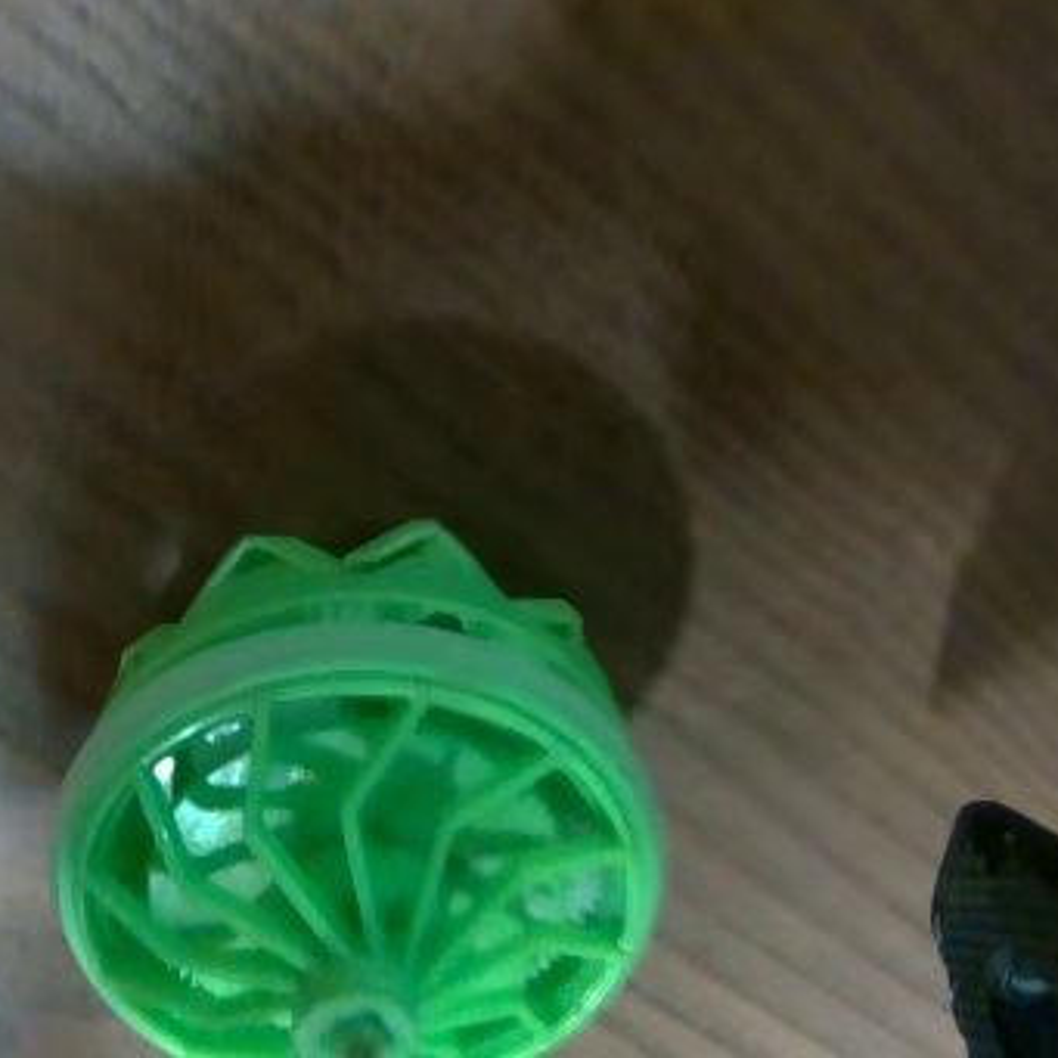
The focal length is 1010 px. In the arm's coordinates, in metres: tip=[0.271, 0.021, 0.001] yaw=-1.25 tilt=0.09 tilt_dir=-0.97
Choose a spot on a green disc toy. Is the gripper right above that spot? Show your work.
Green disc toy: at (361, 842)
Where the gripper would land: (430, 858)
Error right in the image: about -0.007 m
Error up in the image: about 0.014 m
Image right, in the arm's axes = (cos(yaw), sin(yaw)) = (cos(-1.25), sin(-1.25)) = (0.315, -0.949)
Image up, in the arm's axes = (-sin(yaw), cos(yaw)) = (0.949, 0.315)
Move = error right * image right + error up * image up = -0.007 * (0.315, -0.949) + 0.014 * (0.949, 0.315) = (0.011, 0.011) m
New position = tip + move = (0.271, 0.021) + (0.011, 0.011) = (0.282, 0.032) m
Distance to move = sqrt(0.011^2 + 0.011^2) = 0.016 m
Lined up (within 0.02 m)? 0.016 < 0.02, so yes
